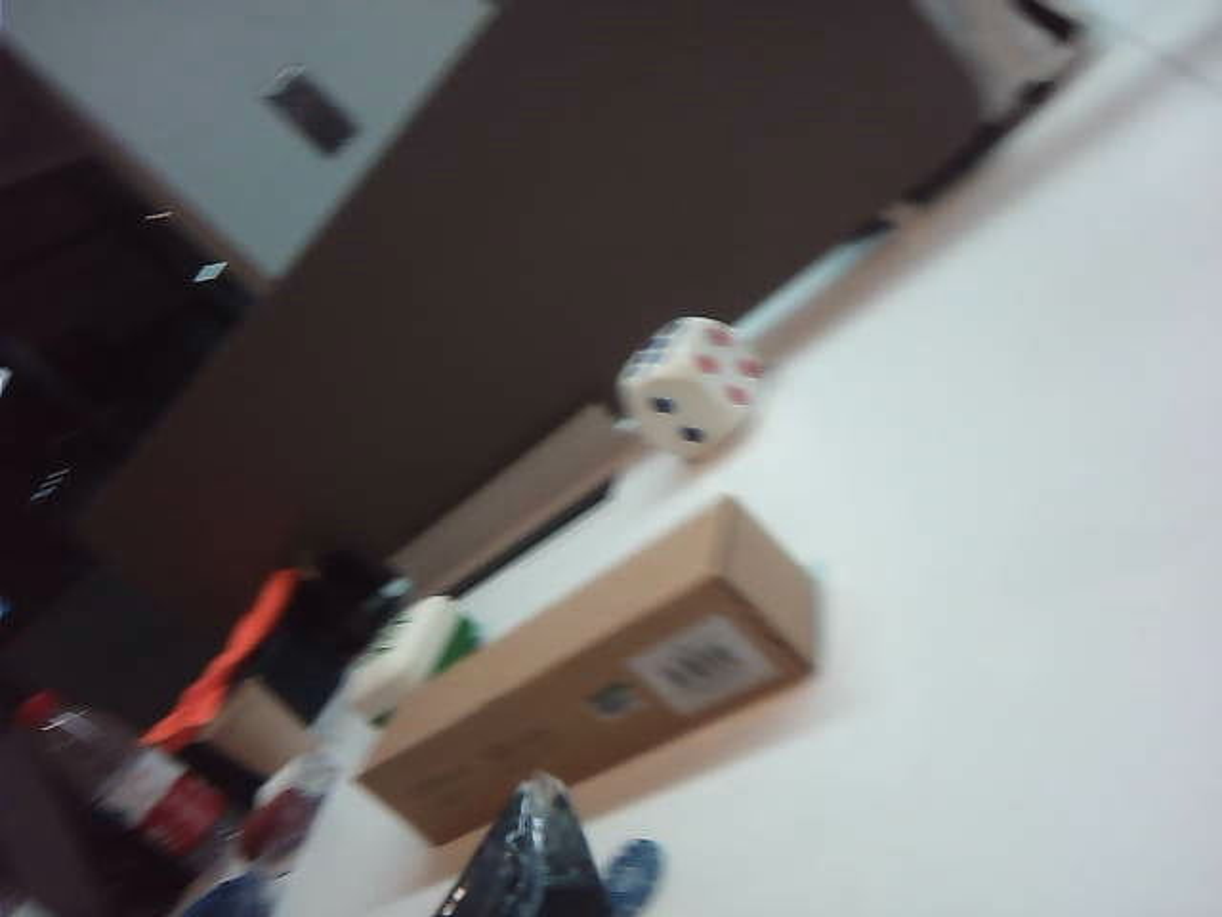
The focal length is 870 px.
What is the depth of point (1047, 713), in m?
0.287
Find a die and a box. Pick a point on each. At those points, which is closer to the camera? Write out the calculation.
Die: at (688, 388), depth ≈ 63.3 cm
Box: at (590, 690), depth ≈ 42.8 cm
Depths: 42.8 < 63.3
Closer: box
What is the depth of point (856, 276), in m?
0.726
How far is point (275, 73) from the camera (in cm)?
205.6
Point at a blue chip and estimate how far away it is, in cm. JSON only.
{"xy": [632, 874], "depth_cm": 37.7}
